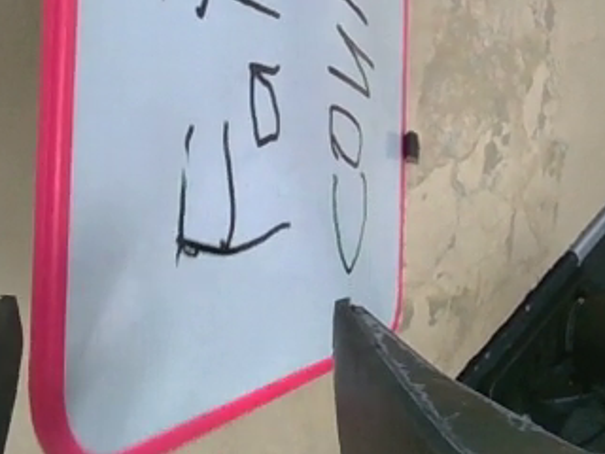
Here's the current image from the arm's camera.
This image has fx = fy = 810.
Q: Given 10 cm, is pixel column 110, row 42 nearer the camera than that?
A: no
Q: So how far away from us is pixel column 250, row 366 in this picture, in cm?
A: 25 cm
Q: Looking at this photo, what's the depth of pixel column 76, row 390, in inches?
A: 6 in
